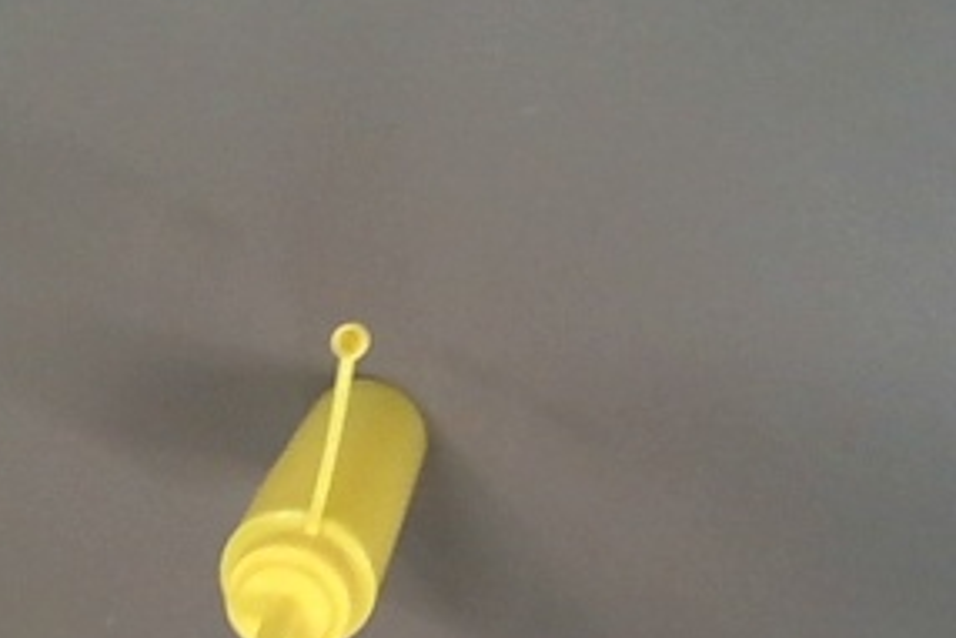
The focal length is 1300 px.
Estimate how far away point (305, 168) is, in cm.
47.7
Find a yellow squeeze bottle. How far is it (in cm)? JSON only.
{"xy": [302, 569], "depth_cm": 37.5}
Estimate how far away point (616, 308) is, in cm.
47.7
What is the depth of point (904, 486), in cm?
48.3
